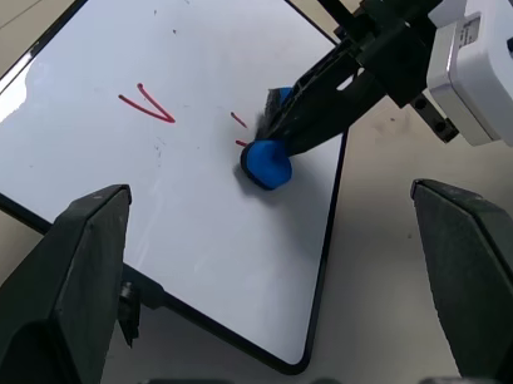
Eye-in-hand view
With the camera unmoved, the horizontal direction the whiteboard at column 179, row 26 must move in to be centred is right.
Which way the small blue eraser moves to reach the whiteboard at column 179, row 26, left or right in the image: left.
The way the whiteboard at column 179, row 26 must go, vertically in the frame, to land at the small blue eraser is down.
